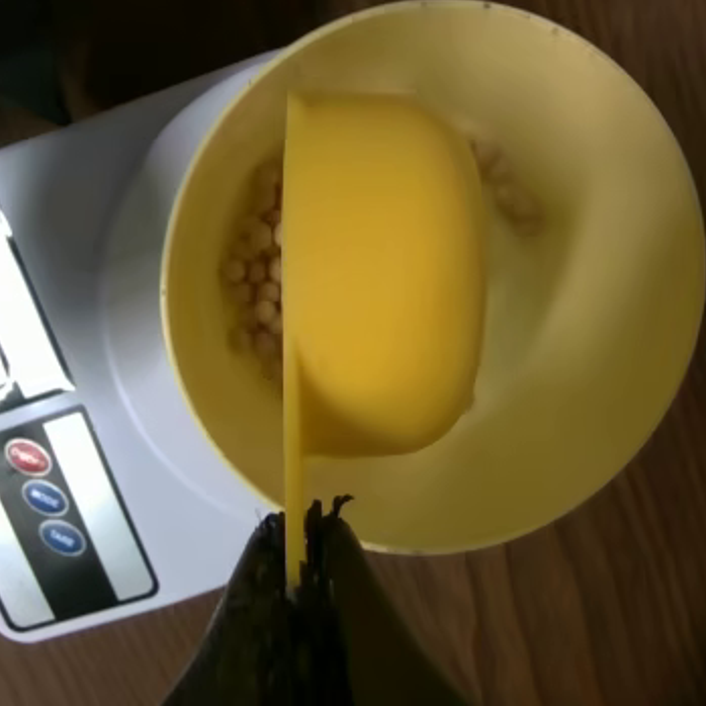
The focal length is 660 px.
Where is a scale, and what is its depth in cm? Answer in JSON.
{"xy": [96, 506], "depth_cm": 21.1}
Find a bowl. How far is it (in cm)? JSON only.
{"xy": [478, 81], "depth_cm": 15.7}
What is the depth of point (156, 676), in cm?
24.4
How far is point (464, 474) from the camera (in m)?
0.171
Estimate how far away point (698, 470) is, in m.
0.244
